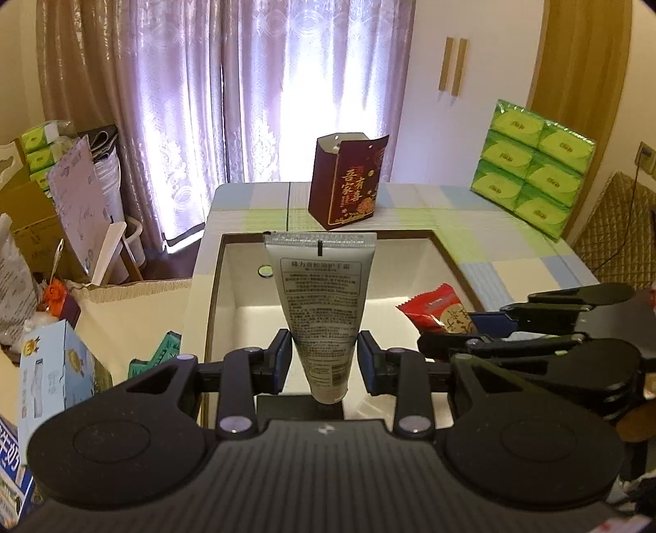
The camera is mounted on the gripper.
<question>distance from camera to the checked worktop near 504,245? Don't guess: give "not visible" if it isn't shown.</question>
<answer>22.4 inches</answer>
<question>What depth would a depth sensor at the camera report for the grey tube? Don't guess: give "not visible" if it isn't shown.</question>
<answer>4.3 inches</answer>
